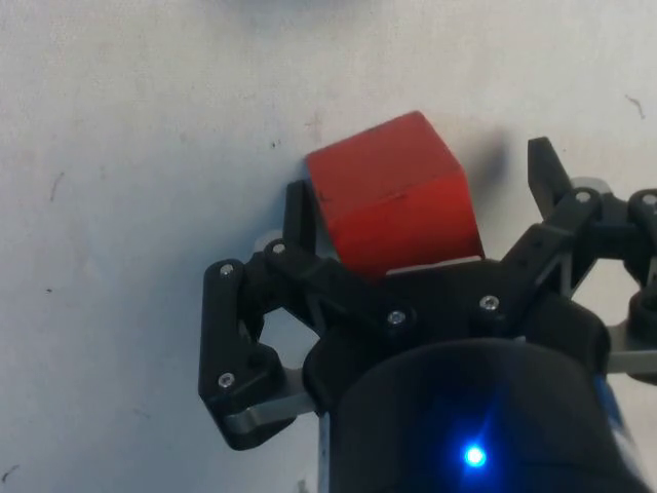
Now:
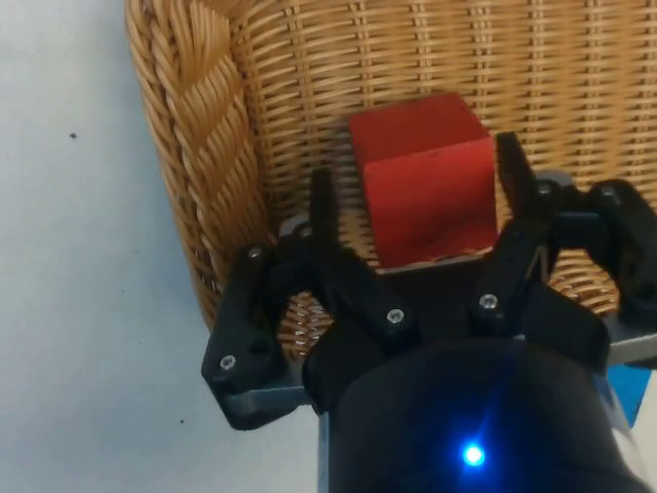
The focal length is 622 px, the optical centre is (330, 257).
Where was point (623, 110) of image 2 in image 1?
out of view
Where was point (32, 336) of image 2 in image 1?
out of view
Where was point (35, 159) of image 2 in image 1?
out of view
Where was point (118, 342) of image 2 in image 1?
out of view
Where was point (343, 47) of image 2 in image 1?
out of view
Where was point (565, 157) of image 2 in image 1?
out of view
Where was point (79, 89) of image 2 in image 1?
out of view
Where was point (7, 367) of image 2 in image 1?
out of view
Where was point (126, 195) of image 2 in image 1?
out of view
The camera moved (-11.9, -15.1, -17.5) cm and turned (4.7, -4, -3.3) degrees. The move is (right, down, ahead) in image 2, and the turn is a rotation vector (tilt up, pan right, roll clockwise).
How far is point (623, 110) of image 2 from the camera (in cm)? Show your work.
Match in image 1: out of view, so can't triangulate
Depth by eye ≈ 28.3 cm
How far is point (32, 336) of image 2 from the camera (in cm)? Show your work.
Match in image 1: out of view, so can't triangulate
Depth by eye ≈ 34.0 cm
